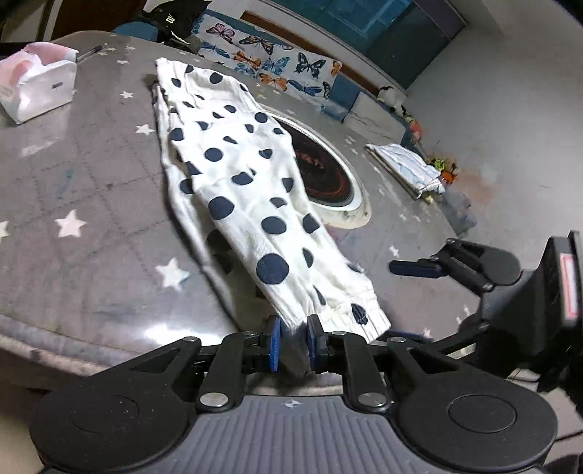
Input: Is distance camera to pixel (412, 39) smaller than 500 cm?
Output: yep
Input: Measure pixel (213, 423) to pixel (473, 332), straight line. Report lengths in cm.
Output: Going straight from pixel (213, 423) to pixel (473, 332) covers 20.8 cm.
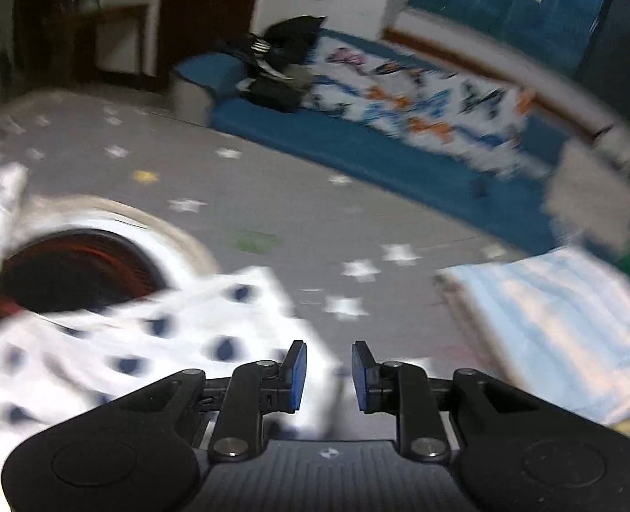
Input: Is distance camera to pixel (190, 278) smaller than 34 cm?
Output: yep
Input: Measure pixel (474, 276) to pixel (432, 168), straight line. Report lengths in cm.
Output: Going straight from pixel (474, 276) to pixel (432, 168) covers 113.5 cm.
